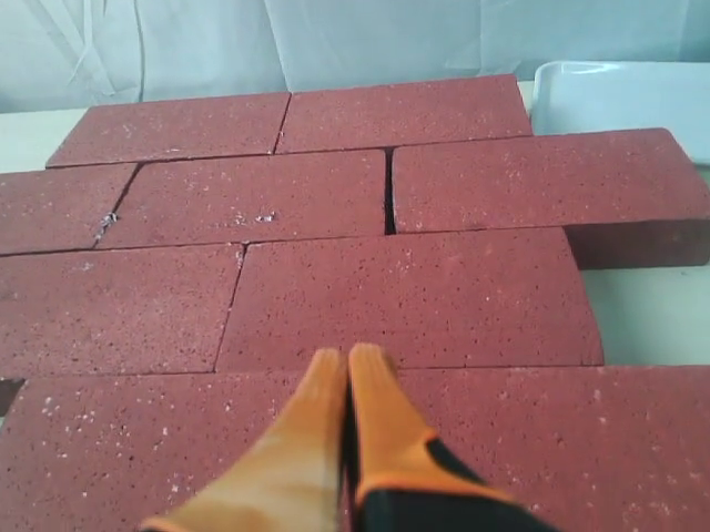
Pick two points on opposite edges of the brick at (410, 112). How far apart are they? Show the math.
Real size ≈ 23.4 cm
Opposite edges: (284, 123), (523, 104)
Apparent size = √((523 - 284)² + (123 - 104)²) = 240 px
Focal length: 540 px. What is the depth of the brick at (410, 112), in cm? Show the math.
Distance from the camera = focal length × real size / apparent size = 540 × 23.4 / 240 = 52.6 cm
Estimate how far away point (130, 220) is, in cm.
47.1
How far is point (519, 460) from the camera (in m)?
0.283
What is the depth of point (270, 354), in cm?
35.0
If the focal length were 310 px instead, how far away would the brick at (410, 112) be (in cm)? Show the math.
Distance from the camera = focal length × real size / apparent size = 310 × 23.4 / 240 = 30.2 cm
